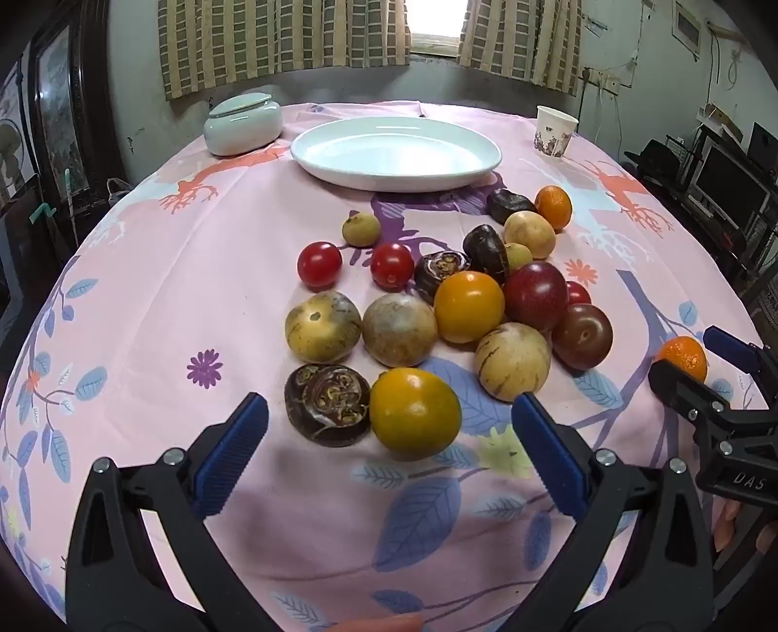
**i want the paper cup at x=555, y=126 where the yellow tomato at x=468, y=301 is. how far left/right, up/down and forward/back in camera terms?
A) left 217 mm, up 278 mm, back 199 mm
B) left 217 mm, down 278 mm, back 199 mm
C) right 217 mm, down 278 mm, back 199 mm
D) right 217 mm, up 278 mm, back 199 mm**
B

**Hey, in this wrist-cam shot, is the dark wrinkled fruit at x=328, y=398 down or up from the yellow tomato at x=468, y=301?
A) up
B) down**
B

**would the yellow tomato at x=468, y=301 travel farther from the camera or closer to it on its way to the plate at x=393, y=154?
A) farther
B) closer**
A

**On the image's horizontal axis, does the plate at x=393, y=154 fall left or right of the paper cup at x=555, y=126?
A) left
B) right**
A

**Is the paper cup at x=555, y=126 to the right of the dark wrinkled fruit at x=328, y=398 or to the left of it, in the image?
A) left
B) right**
B

